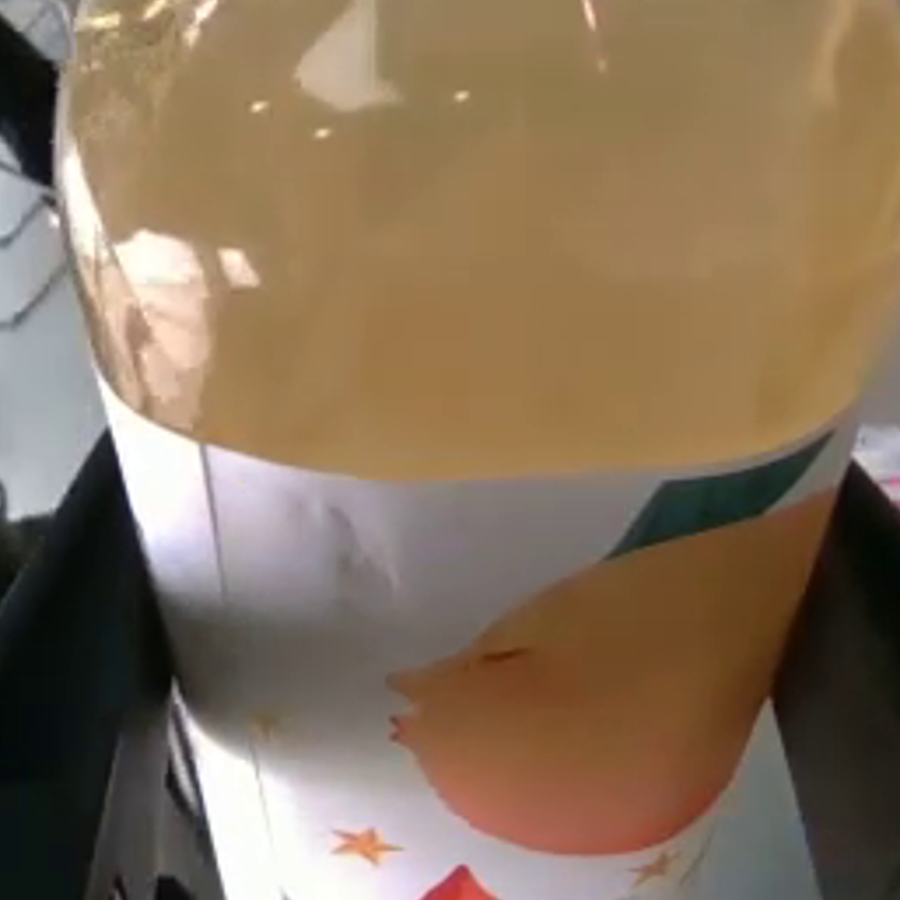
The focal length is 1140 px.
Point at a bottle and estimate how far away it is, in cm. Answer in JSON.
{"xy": [502, 110], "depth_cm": 6.9}
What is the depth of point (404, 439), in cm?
7.4
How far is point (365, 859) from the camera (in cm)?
10.8
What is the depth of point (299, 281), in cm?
7.2
